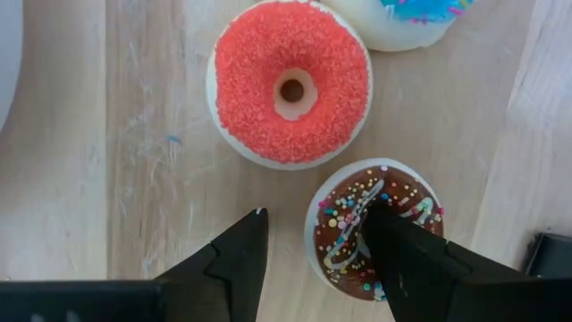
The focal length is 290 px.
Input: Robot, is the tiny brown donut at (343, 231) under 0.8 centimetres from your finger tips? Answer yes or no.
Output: no
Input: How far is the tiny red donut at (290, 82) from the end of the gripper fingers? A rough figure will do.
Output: I estimate 5 centimetres.
